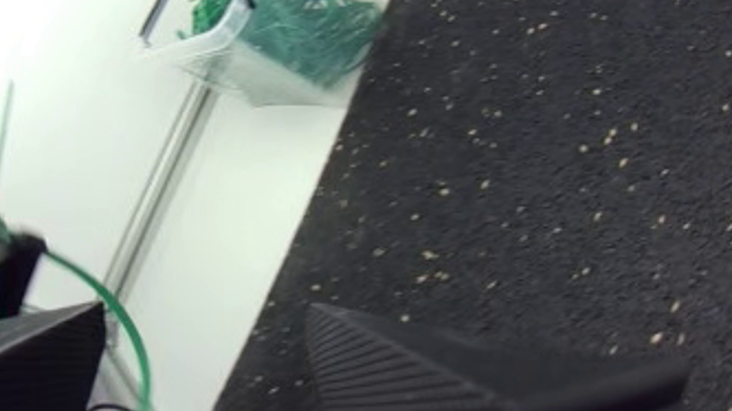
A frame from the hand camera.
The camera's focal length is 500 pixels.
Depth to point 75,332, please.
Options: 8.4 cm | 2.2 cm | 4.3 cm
8.4 cm
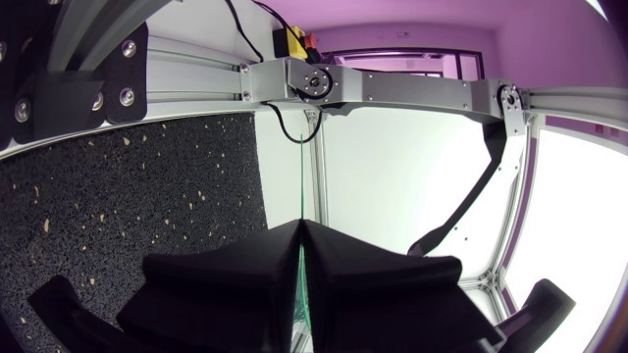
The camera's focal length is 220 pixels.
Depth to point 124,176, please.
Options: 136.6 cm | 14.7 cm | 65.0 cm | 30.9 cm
14.7 cm
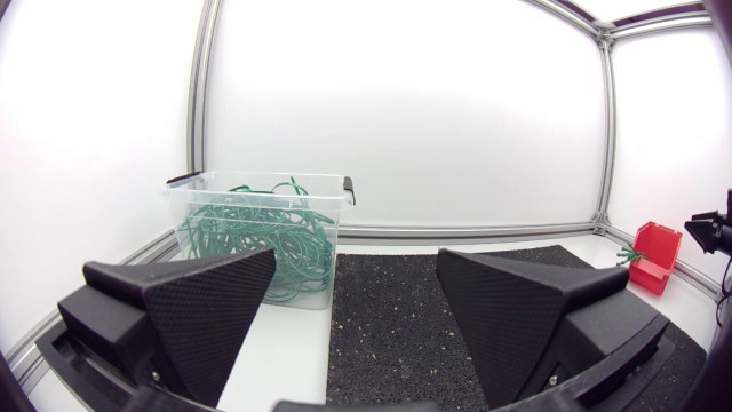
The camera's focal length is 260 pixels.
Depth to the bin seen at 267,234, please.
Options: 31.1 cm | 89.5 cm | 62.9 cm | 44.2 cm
31.1 cm
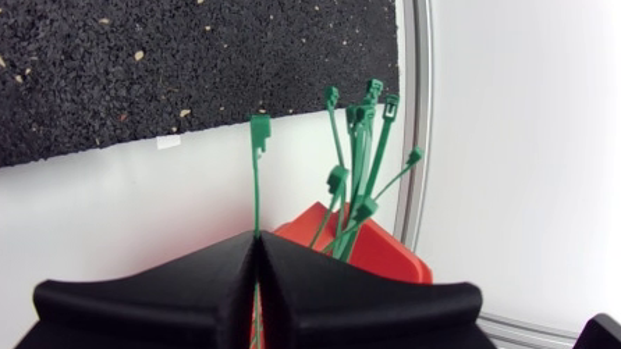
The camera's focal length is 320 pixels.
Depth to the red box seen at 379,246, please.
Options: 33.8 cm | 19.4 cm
19.4 cm
